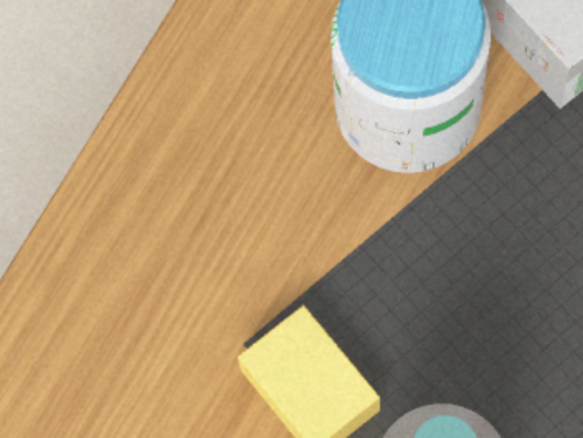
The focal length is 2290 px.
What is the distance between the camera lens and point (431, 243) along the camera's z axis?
1.28 metres

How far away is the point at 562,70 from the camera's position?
1.25 m

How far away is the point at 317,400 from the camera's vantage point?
1.22 meters

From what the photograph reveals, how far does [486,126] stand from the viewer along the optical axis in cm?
129.8

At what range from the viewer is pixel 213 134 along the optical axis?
1303mm

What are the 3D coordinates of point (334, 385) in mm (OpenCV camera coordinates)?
(23, 89, 1221)

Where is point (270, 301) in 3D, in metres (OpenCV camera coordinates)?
(-0.012, 0.046, 1.273)

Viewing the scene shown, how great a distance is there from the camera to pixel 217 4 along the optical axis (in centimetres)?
132.5

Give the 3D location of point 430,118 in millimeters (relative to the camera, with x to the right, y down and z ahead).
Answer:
(72, -53, 1201)

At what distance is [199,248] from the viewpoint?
4.211ft

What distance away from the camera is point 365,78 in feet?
3.85

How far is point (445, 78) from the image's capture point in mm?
1168
